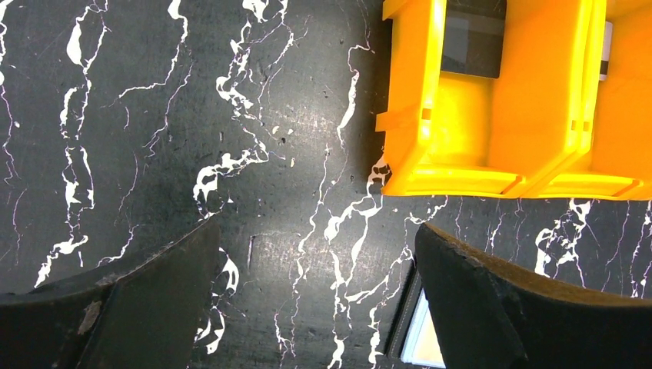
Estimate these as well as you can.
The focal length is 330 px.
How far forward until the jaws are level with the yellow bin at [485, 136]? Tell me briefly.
Close to 14.1 cm.
